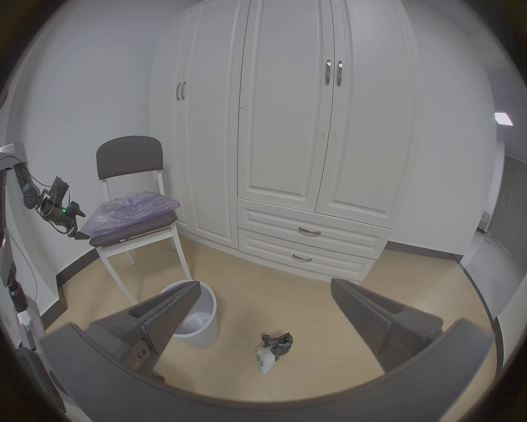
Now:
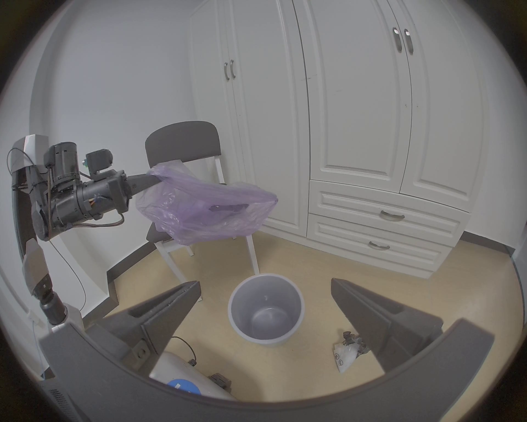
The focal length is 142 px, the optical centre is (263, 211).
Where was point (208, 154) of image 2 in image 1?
[151, 168]
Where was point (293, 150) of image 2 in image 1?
[224, 171]
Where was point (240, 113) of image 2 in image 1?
[184, 133]
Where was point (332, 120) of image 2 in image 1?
[256, 147]
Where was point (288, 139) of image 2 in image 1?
[220, 161]
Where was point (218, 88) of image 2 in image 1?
[170, 105]
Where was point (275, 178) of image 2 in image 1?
[210, 194]
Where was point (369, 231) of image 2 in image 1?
[291, 245]
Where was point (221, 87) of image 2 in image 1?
[172, 105]
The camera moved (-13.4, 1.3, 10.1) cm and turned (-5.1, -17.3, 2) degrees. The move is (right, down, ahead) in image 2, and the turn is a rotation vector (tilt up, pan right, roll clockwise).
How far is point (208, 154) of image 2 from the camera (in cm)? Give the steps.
Match in image 1: (151, 168)
Lens distortion: too large to triangulate
Estimated depth ~ 70.3 cm
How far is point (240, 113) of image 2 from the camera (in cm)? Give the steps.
Match in image 1: (184, 133)
Lens distortion: too large to triangulate
Estimated depth ~ 67.3 cm
